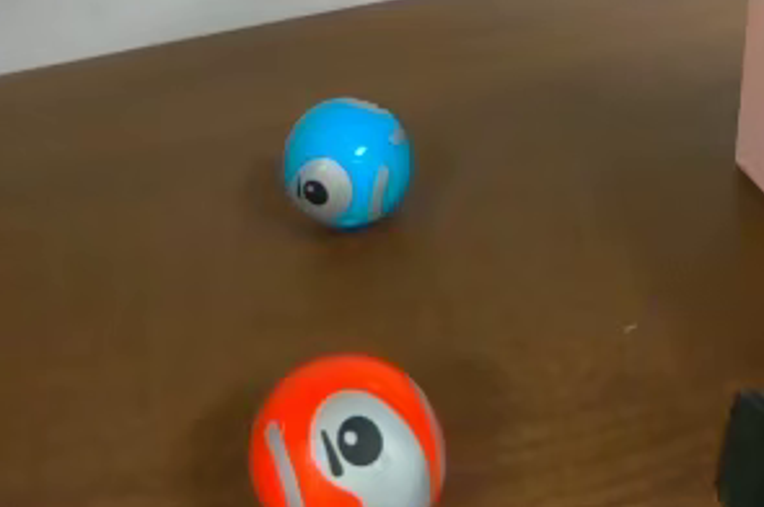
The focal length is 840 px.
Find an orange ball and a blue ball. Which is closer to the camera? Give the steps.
Orange ball: pixel (345, 459), depth ≈ 22.5 cm
Blue ball: pixel (345, 169), depth ≈ 36.5 cm
Comparison: 22.5 < 36.5
Closer: orange ball
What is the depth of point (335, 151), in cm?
36.6
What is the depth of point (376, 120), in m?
0.379
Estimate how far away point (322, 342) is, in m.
0.336
